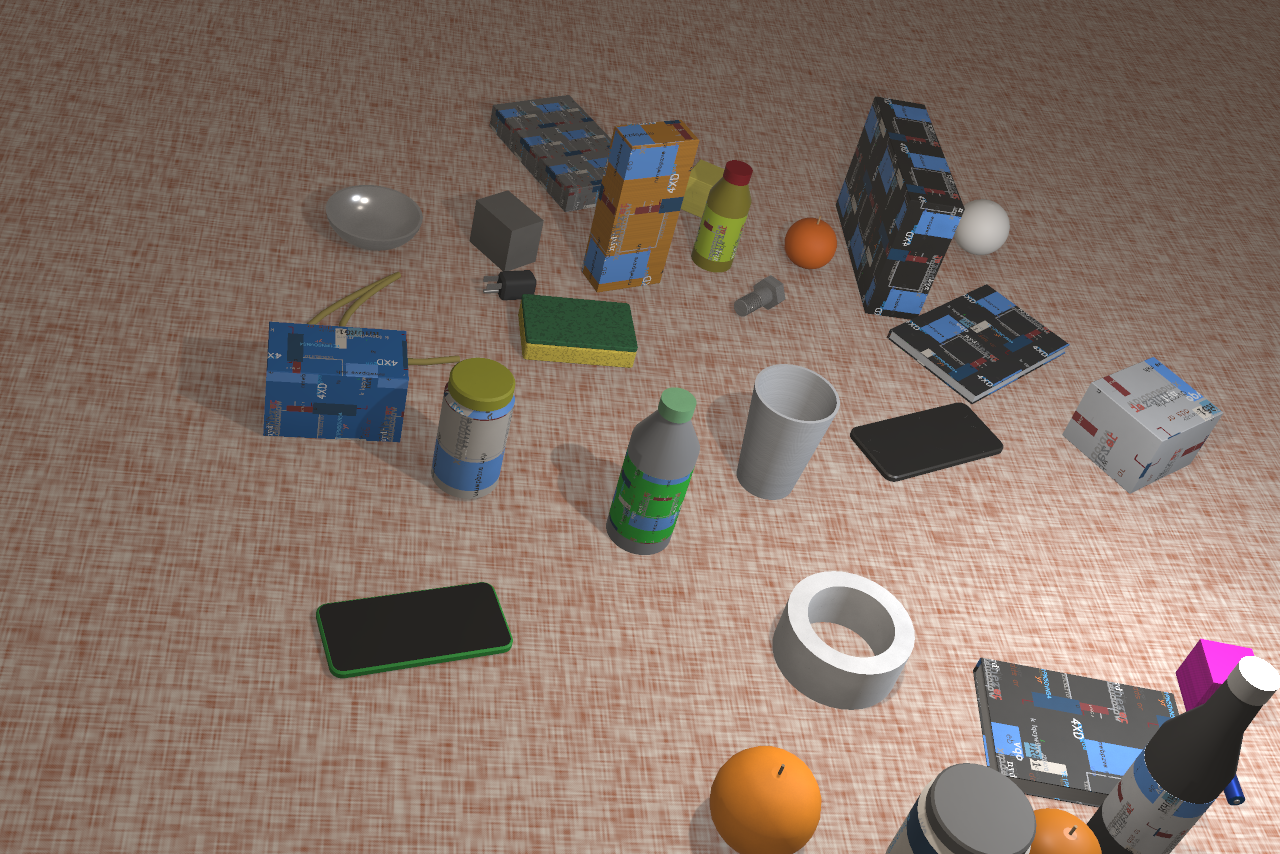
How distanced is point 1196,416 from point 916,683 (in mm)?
474

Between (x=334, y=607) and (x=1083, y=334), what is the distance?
0.966 meters

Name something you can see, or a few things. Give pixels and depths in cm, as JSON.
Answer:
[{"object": "jar", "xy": [473, 428], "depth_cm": 121.4}, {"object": "bottle", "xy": [1183, 767], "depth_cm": 103.5}]

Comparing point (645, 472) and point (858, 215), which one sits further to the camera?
point (858, 215)

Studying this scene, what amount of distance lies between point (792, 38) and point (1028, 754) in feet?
4.082

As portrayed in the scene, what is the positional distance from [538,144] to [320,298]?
1.216 feet

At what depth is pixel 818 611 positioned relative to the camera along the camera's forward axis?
1.247 m

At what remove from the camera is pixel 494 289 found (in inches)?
58.78

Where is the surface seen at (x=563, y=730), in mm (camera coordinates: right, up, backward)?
(-59, -236, -1118)

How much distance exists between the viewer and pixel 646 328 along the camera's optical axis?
4.971 feet

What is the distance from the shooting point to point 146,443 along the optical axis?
1.245 m

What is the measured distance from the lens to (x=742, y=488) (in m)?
1.365

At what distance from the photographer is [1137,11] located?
8.048 feet

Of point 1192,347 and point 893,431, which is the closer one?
point 893,431

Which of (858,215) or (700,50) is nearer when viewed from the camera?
(858,215)

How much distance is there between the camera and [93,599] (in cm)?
111.5

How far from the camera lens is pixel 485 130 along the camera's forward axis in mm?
1733

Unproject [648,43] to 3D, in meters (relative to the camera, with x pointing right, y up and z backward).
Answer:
(0.012, 0.529, -1.987)
